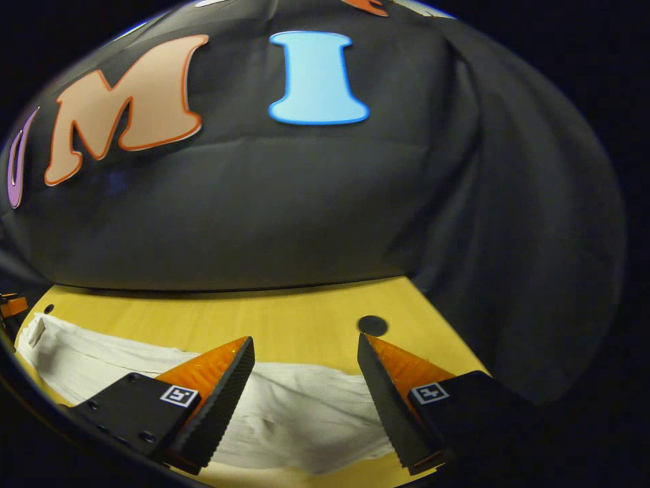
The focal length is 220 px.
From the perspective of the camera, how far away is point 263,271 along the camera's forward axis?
1.238 ft

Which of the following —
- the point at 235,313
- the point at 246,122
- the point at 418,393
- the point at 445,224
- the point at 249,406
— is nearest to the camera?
the point at 418,393

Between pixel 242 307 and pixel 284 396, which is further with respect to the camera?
pixel 242 307

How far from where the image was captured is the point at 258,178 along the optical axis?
12.33 inches

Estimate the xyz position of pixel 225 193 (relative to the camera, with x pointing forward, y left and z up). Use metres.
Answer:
(0.307, 0.156, 0.092)

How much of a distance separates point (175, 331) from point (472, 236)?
73.0 cm

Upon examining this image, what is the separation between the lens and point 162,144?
0.754 feet

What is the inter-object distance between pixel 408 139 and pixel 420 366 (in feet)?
1.38

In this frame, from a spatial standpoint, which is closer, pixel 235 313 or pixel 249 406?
pixel 249 406

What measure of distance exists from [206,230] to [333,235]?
0.22 m

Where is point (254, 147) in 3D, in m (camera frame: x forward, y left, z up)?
(0.287, 0.104, 0.168)

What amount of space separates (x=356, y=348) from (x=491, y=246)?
48.9cm

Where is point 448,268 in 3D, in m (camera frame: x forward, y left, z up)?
(0.521, -0.340, -0.073)

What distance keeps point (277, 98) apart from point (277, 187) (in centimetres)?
17.1

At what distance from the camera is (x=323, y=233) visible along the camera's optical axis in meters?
0.39

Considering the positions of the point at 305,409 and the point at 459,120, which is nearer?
the point at 305,409

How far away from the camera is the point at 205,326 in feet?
1.00

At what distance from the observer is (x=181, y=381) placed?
0.07 m

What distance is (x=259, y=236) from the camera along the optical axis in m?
0.35

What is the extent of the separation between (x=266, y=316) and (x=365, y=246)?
0.783 feet

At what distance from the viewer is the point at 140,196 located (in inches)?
10.02

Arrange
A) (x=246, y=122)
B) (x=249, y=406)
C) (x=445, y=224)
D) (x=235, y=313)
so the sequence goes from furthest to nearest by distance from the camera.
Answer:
(x=445, y=224)
(x=235, y=313)
(x=246, y=122)
(x=249, y=406)

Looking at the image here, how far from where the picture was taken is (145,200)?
26.1 cm
